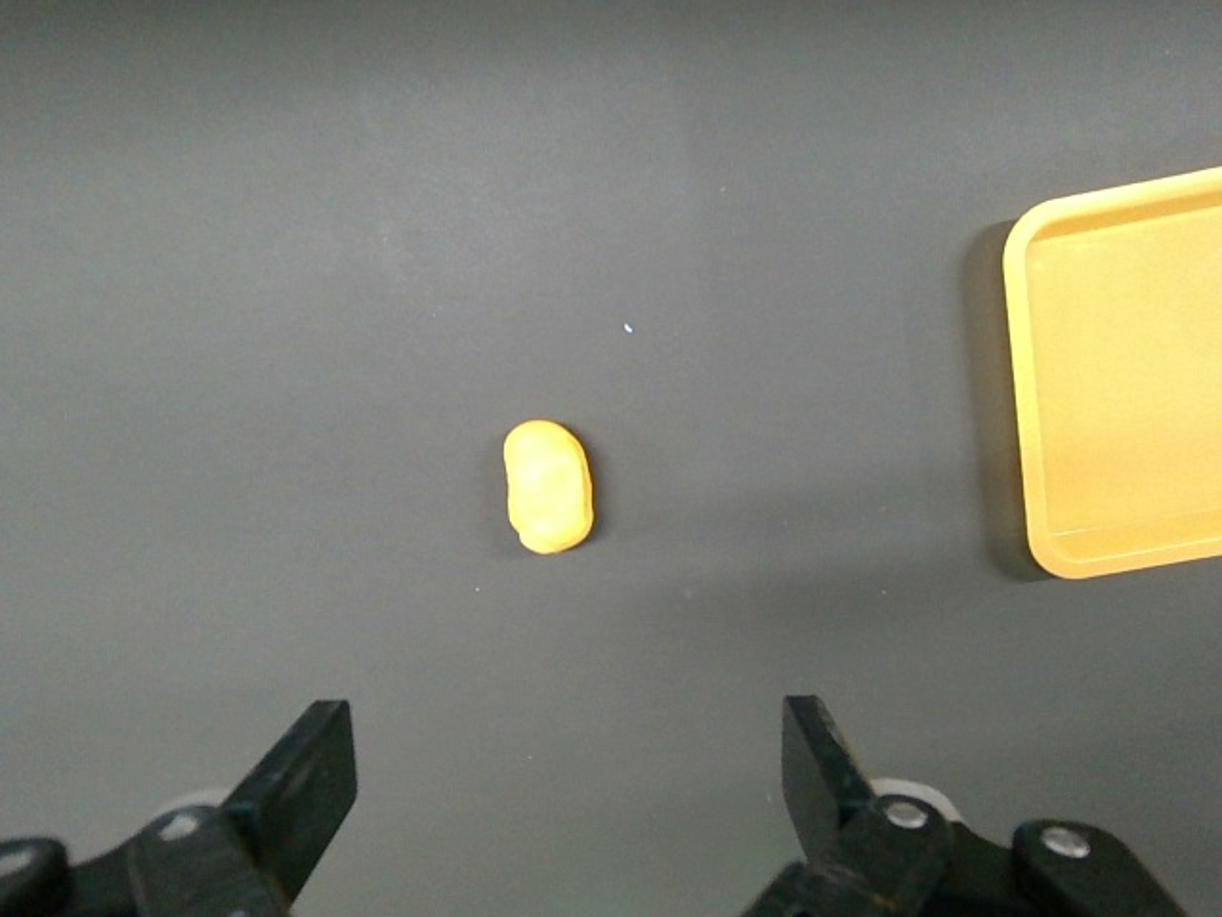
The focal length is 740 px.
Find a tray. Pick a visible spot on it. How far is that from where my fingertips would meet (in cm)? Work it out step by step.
Where the fingertips would meet: pixel (570, 746), depth ~ 16.4 cm
Tray: pixel (1114, 272), depth ~ 51.1 cm
Ahead = object depth - fingertip depth = 51.1 - 16.4 = 34.7 cm
Right of the fingertips ~ 35.7 cm
Down from the fingertips ~ -19.8 cm
Distance = sqrt(ahead**2 + right**2 + down**2) = sqrt(34.7**2 + 35.7**2 + (-19.8)**2) = 53.6 cm
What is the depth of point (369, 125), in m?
0.508
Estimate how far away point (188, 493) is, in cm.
55.6
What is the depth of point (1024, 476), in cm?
51.6
